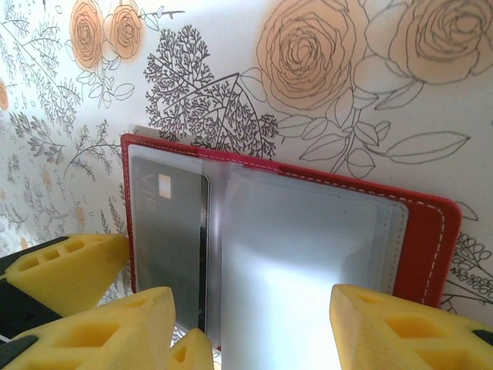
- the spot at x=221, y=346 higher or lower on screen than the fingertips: lower
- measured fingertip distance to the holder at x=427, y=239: 5 cm
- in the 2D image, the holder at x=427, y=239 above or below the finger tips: above
